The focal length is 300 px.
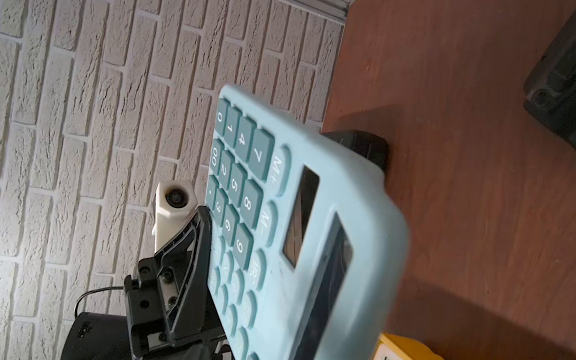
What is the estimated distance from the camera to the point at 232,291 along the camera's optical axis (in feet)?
0.403

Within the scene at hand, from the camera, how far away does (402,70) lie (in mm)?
430

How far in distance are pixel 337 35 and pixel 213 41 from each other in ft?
0.981

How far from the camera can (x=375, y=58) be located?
0.508m

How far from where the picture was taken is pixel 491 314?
24.2 centimetres

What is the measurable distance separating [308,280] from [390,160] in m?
0.364

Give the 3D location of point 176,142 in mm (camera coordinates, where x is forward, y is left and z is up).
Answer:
(653, 249, 78)

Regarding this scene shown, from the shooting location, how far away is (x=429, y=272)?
30.8 centimetres

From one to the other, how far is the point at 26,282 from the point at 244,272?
0.727m

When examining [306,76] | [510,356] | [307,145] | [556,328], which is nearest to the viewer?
[307,145]

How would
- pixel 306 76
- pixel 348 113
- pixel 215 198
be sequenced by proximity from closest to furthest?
pixel 215 198, pixel 348 113, pixel 306 76

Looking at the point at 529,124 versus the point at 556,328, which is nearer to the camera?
the point at 556,328

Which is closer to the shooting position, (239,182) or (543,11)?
(239,182)

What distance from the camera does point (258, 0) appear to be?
26.99 inches

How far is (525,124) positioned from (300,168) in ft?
0.838

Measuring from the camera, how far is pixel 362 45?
0.560 m

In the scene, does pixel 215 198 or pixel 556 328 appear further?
pixel 556 328

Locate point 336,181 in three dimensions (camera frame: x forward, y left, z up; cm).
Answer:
(6.9, -1.1, 0.0)

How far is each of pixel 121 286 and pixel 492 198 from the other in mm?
691

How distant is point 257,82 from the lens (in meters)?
0.696

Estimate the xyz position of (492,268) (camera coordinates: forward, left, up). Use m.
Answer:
(0.250, -0.167, -0.068)

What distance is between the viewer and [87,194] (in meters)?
0.608

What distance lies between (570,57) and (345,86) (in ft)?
1.369
